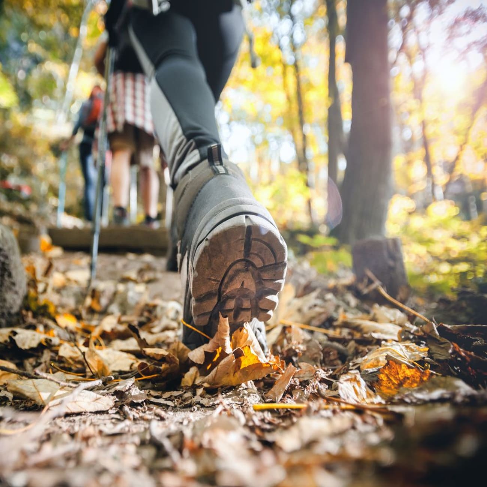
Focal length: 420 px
**How far is the trekking pole at (x=102, y=166) from where the picture was taken?**
It's roughly 5.4 ft from the lens.

